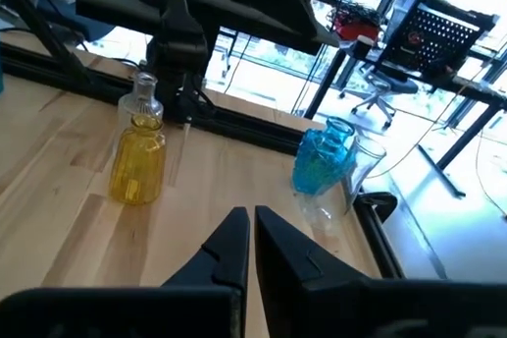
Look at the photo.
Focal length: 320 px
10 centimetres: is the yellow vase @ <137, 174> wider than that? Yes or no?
no
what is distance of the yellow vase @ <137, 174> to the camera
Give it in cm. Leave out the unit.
38
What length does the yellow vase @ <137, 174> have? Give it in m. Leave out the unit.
0.11
